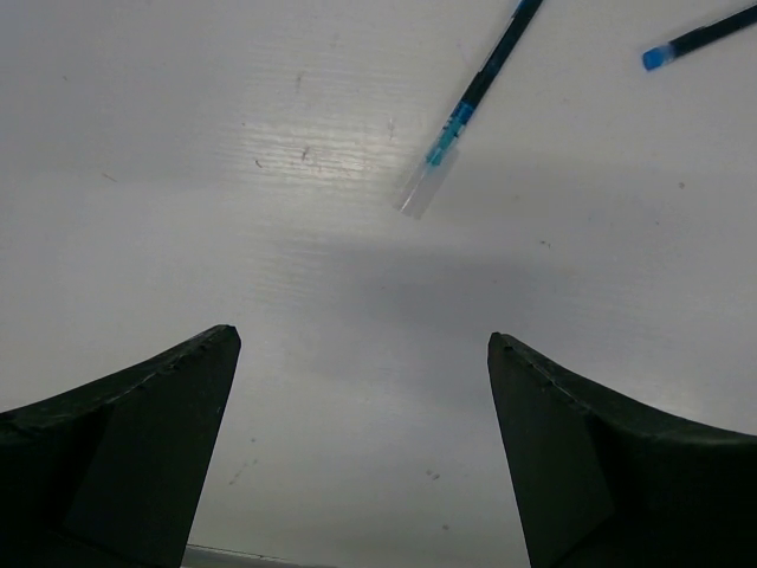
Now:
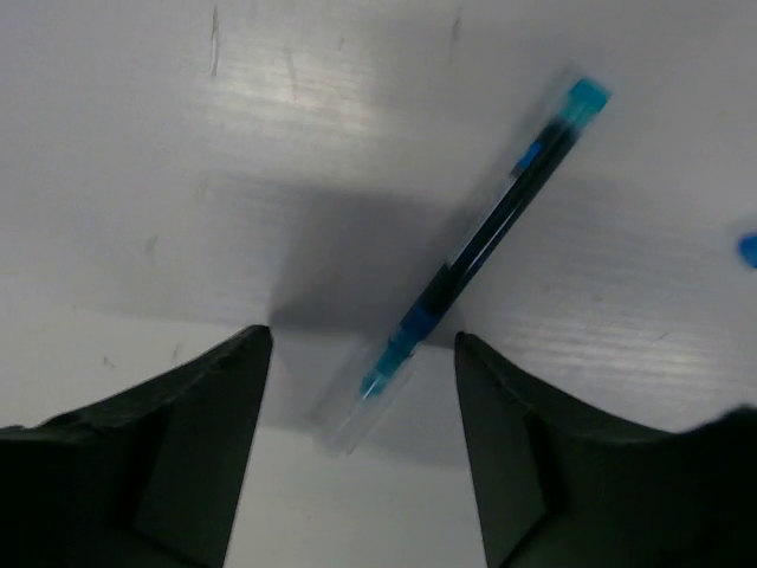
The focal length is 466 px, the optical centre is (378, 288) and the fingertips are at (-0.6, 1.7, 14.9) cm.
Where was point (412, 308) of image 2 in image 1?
[458, 103]
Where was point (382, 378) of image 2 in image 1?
[441, 150]
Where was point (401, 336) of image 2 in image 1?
[452, 122]
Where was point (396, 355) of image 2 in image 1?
[449, 135]
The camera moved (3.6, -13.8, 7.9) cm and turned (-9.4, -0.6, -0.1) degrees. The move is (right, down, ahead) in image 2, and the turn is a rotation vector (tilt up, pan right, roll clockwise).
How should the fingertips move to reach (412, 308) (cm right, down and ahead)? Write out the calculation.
In image 1: (458, 103)
Lens distortion: small
Corrected for the turn = (458, 103) rotated by (9.4, 0.6, 0.1) degrees = (470, 7)
Disparity in y = 7 − 308 = -301 px
Pixels from centre = 7 − 288 = -281 px
Depth = (focal length × move down − pixels from centre × move ahead) ÷ disparity = (466 × (-13.8) − (-281) × 7.9) ÷ (-301) = (-6430.8 − (-2219.9)) ÷ (-301) = -4210.9 ÷ (-301) = 14.0 cm
Right of the camera = (x − centre x) × depth ÷ focal length = (412 − 378) × 14.0 ÷ 466 = 1.0 cm
Down from the camera = (y − centre y) × depth ÷ focal length = (308 − 288) × 14.0 ÷ 466 = 0.6 cm
From the fingertips = (right, down, depth) − fingertips = (1.0, 0.6, 14.0) − (-0.6, 1.7, 14.9) = (1.6, -1.1, -0.9) cm
Would the fingertips close on that exact spot? maybe
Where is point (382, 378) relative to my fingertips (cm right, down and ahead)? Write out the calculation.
In image 1: (441, 150)
Lens distortion: small
Corrected for the turn = (441, 150) rotated by (9.4, 0.6, 0.1) degrees = (451, 62)
Disparity in y = 62 − 378 = -316 px
Pixels from centre = 62 − 288 = -226 px
Depth = (focal length × move down − pixels from centre × move ahead) ÷ disparity = (466 × (-13.8) − (-226) × 7.9) ÷ (-316) = (-6430.8 − (-1785.4)) ÷ (-316) = -4645.4 ÷ (-316) = 14.7 cm
Right of the camera = (x − centre x) × depth ÷ focal length = (382 − 378) × 14.7 ÷ 466 = 0.1 cm
Down from the camera = (y − centre y) × depth ÷ focal length = (378 − 288) × 14.7 ÷ 466 = 2.8 cm
From the fingertips = (right, down, depth) − fingertips = (0.1, 2.8, 14.7) − (-0.6, 1.7, 14.9) = (0.7, 1.1, -0.2) cm
Would the fingertips close on that exact spot? yes
